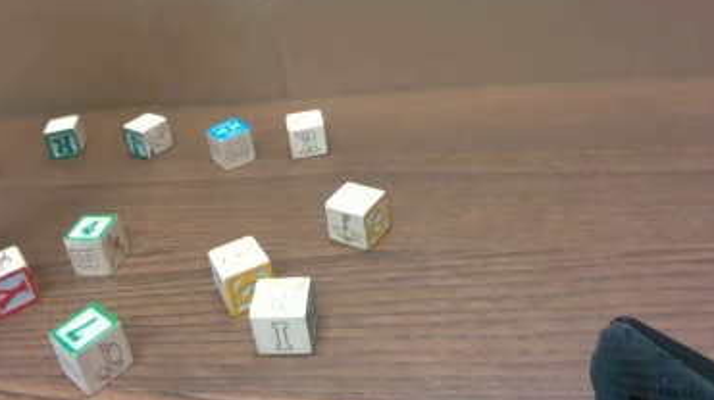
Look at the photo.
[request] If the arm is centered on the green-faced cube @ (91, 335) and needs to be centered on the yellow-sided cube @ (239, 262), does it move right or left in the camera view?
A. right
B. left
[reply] A. right
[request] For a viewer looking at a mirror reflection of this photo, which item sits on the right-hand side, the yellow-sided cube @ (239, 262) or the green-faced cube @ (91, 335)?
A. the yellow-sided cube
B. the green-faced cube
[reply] B. the green-faced cube
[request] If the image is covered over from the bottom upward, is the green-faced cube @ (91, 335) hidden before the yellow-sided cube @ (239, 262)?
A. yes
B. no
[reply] A. yes
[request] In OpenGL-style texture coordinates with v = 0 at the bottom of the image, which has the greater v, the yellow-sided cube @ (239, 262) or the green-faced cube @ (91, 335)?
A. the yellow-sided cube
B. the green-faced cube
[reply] A. the yellow-sided cube
